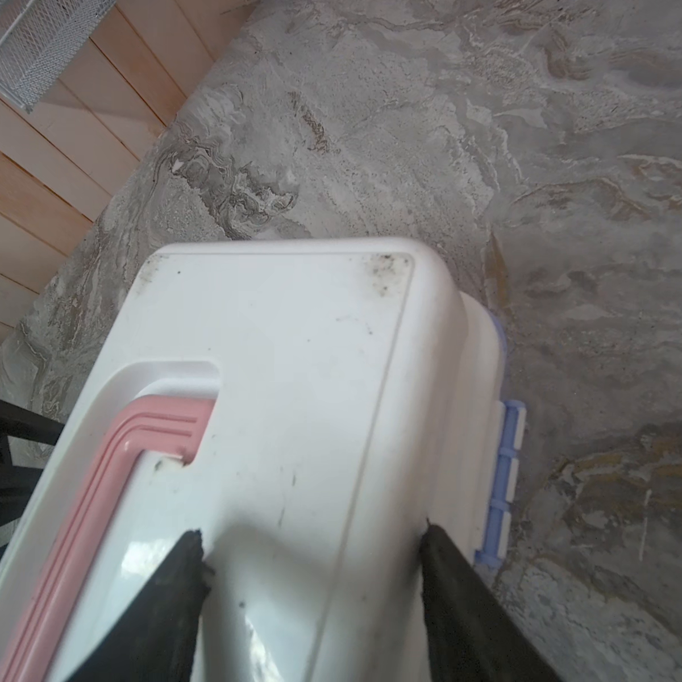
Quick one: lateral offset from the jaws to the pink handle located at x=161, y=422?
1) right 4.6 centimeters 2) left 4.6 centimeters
2) left 4.6 centimeters
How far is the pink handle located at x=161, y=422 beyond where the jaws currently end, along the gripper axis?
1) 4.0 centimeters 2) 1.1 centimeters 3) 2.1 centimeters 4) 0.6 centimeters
1) 4.0 centimeters
